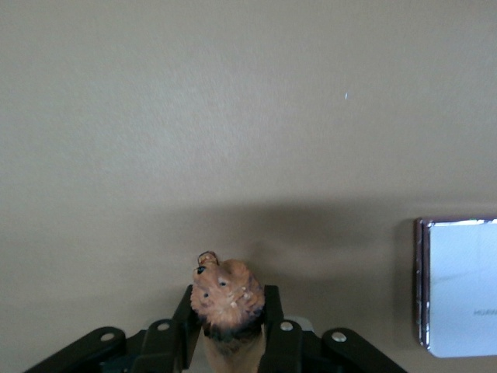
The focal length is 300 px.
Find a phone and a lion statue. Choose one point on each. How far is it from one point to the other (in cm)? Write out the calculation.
Phone: at (462, 288), depth: about 18.4 cm
Lion statue: at (225, 286), depth: about 13.7 cm
Gap across the image: about 14.3 cm
Depth gap = 18.4 - 13.7 = 4.7 cm
Straight-line distance = sqrt(gap across the image^2 + depth gap^2) = sqrt(14.3^2 + 4.7^2) = 15.1 cm
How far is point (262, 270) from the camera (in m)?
0.20
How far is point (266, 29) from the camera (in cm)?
18.7
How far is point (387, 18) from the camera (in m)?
0.19
